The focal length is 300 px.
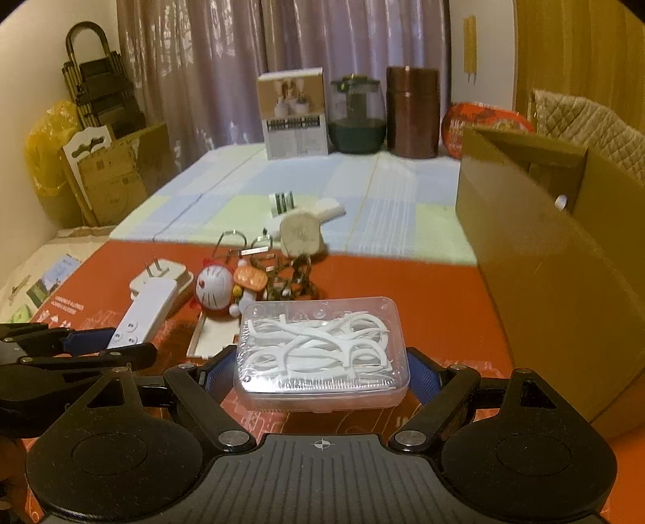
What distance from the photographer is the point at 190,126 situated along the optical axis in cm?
152.1

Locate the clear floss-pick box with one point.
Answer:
[321, 355]

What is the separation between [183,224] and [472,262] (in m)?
0.411

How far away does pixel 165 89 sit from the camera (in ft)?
4.508

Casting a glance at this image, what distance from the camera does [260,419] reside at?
0.198 metres

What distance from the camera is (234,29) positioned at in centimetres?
111.0

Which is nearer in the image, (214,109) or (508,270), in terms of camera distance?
(508,270)

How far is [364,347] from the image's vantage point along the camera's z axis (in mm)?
128

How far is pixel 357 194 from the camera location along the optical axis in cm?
45.0

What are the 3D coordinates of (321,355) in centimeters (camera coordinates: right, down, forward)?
(0.0, 3.2, 12.6)

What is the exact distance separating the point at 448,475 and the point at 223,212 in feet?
1.517

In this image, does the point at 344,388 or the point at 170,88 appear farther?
the point at 170,88

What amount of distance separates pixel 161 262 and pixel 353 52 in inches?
53.47

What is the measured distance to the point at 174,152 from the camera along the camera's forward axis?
1.638 metres

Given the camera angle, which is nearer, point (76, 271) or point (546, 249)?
point (546, 249)

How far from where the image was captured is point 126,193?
1.037m

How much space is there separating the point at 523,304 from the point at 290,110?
54.2 centimetres

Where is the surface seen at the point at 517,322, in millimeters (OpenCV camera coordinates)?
(155, 33, 202)
